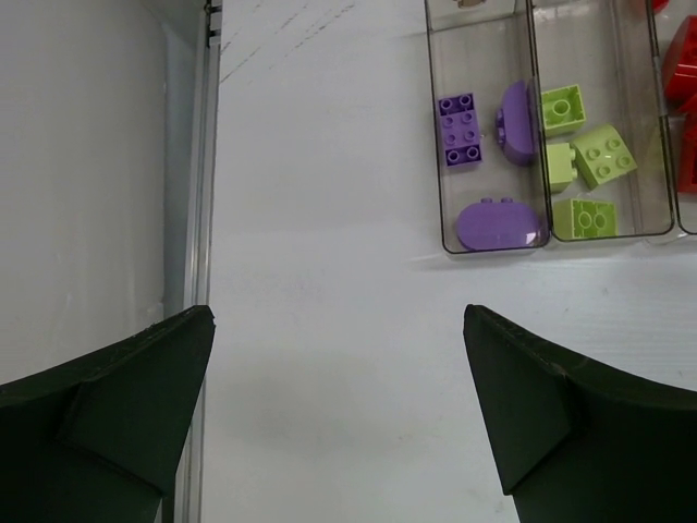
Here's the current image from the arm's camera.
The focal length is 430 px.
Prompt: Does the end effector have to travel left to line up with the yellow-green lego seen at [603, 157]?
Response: No.

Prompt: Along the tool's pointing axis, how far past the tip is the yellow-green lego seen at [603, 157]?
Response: About 20 centimetres.

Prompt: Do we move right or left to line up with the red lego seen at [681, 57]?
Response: It's right for the red lego seen at [681, 57].

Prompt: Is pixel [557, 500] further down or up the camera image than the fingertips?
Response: Pixel [557, 500] is further down in the camera image.

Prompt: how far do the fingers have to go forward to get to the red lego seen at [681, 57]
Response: About 23 centimetres along the axis.

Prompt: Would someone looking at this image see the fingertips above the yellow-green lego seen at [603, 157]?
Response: No.

